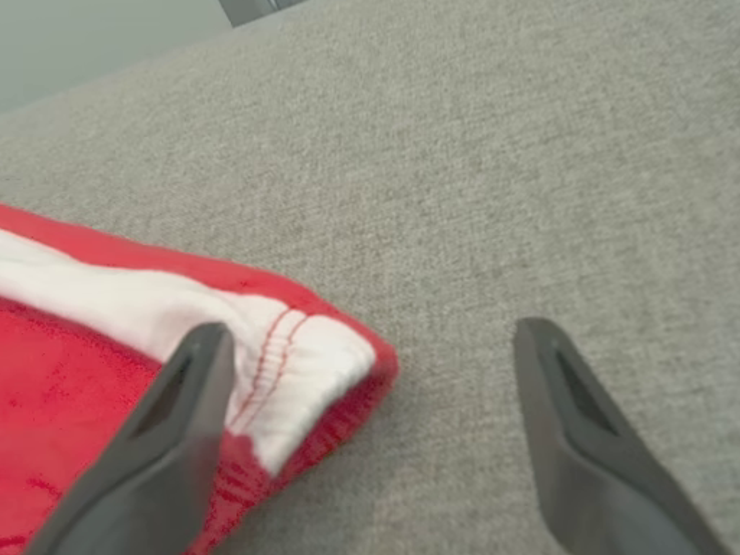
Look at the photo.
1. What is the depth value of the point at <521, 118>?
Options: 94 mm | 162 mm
162 mm
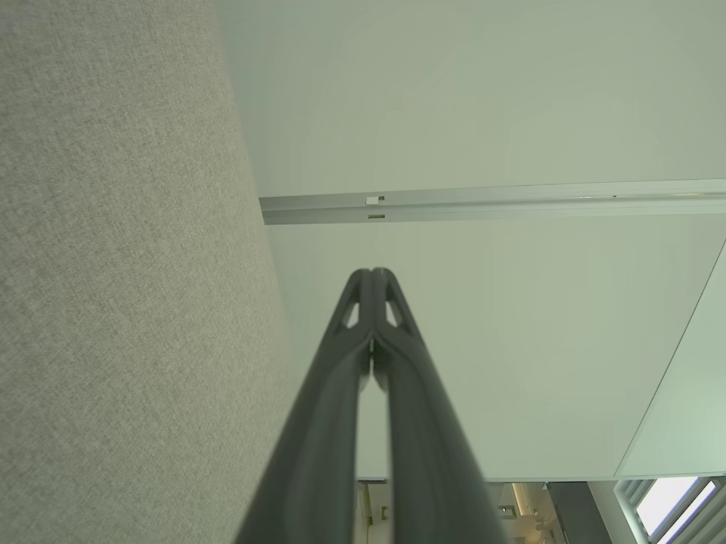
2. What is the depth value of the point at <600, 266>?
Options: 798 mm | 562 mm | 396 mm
798 mm
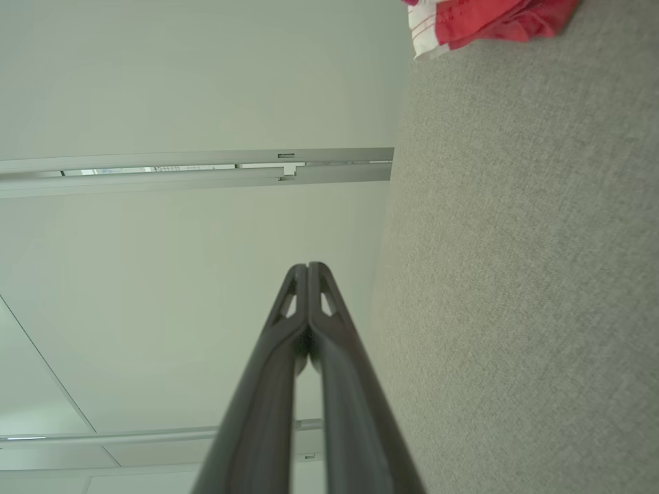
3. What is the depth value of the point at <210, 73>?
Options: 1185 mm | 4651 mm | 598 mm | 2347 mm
598 mm
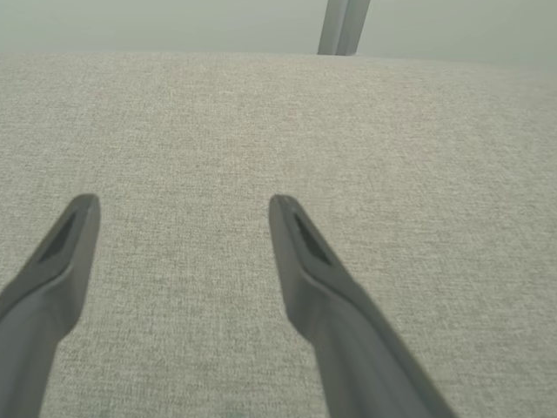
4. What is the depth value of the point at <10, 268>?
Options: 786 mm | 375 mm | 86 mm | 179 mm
179 mm
